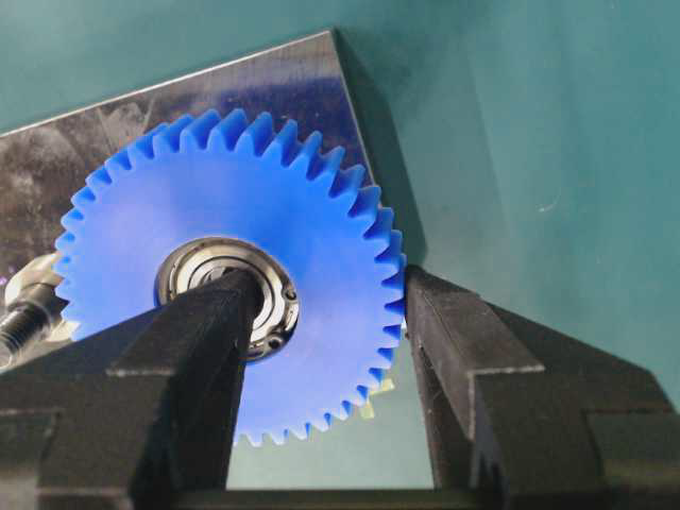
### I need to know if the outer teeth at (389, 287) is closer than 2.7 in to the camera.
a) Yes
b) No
b

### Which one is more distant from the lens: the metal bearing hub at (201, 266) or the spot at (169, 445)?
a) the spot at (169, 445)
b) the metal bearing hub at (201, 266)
b

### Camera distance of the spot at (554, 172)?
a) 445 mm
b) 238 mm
b

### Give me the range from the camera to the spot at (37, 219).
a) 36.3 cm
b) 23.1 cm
b

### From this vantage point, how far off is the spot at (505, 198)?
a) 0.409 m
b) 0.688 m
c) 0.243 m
c

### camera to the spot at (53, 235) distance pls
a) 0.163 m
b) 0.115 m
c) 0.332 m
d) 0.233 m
d

